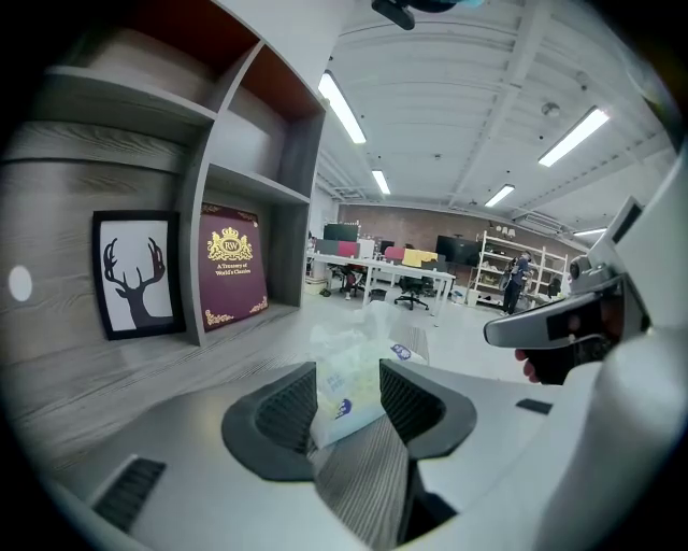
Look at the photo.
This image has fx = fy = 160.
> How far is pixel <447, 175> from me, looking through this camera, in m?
2.881 m.
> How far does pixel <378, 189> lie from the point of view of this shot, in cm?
419.6 cm.
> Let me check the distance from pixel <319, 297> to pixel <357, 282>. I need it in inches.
32.6 in.
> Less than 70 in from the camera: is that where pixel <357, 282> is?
No.
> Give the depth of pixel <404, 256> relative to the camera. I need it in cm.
218.1 cm.
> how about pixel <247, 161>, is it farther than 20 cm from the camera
Yes.
